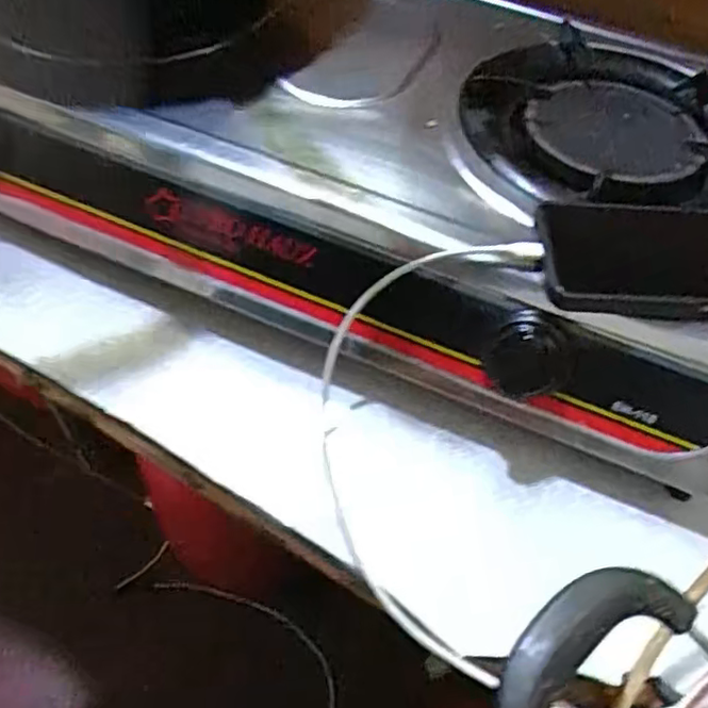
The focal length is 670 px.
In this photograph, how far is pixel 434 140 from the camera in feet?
1.493

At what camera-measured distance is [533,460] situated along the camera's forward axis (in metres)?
0.425

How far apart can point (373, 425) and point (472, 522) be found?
0.090 meters

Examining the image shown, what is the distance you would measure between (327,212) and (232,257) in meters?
0.072

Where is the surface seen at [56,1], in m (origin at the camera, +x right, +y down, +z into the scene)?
(-0.245, -0.291, 0.553)

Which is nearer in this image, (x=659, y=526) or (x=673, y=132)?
(x=659, y=526)

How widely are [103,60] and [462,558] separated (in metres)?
0.519

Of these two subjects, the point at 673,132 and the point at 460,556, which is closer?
the point at 460,556

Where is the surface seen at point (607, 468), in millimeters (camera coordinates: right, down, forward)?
(157, 71, 412)

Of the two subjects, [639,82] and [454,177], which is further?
[639,82]

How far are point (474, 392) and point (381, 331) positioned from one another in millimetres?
69

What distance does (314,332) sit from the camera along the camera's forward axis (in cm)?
44.2

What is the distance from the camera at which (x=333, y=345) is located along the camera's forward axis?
43.6cm

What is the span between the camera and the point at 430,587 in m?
0.441

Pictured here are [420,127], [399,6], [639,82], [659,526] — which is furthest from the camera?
[399,6]

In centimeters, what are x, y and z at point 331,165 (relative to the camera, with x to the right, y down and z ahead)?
(-1.4, -12.2, 43.0)

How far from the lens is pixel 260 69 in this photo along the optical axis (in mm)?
692

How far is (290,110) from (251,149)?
0.053 meters

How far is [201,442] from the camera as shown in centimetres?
46.8

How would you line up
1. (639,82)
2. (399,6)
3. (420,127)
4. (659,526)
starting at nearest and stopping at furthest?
(659,526), (420,127), (639,82), (399,6)

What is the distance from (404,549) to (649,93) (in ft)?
1.235

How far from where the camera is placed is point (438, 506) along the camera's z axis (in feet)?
1.463

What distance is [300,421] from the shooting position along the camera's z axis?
463 mm
